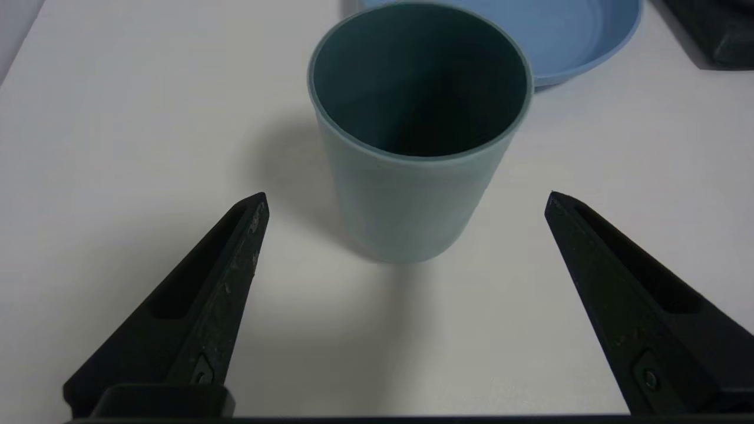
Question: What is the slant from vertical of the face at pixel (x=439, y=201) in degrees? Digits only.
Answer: 4

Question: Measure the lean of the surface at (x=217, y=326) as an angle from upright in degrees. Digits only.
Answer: 0

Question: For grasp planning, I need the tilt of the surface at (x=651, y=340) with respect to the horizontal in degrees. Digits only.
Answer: 90

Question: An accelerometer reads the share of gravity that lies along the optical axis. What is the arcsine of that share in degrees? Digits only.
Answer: 62

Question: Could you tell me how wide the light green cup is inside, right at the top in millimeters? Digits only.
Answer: 68

